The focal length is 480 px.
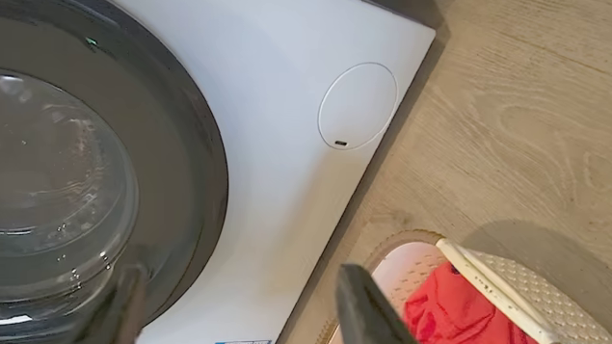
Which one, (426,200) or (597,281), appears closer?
(597,281)

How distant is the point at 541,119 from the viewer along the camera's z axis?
0.527m

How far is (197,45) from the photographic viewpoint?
1.598 ft

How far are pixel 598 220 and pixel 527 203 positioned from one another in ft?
0.230

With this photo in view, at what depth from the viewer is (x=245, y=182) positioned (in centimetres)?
59.9

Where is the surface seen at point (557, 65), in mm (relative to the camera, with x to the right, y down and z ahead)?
(250, -107, 523)

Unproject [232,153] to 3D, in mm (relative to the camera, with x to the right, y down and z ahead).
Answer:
(-89, -22, 567)

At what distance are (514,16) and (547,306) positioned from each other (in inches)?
13.53

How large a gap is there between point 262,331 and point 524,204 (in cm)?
45.2

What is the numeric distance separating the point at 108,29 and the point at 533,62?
435mm

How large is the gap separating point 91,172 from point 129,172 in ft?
0.153

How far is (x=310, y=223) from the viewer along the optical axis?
693 millimetres

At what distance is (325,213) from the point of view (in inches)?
27.39

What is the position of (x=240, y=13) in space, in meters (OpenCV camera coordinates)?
(-0.069, -0.163, 0.494)

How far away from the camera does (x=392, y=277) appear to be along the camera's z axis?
489mm

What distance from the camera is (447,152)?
24.32 inches

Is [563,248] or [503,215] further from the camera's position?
[503,215]

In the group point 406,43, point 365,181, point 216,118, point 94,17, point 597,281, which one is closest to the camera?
point 94,17

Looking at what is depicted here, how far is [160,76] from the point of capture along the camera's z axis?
1.460 feet

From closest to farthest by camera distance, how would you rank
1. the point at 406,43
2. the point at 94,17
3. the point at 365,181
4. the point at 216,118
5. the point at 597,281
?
1. the point at 94,17
2. the point at 597,281
3. the point at 216,118
4. the point at 406,43
5. the point at 365,181

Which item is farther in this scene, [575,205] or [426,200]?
[426,200]

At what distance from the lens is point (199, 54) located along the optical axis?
492 mm

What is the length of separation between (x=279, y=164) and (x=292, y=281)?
227mm
